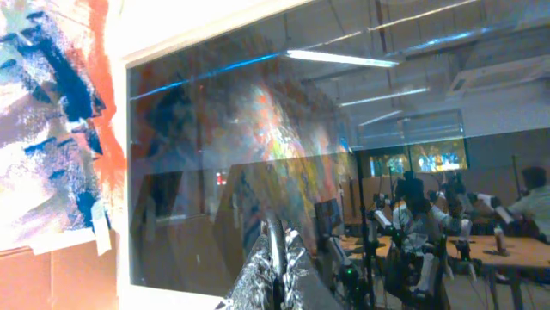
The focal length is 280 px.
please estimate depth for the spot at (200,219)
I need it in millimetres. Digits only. 957
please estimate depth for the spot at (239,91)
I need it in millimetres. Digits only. 919
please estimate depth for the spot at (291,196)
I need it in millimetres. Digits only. 821
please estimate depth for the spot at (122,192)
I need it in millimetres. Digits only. 1115
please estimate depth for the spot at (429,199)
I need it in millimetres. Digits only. 673
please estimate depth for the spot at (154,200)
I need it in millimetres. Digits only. 1060
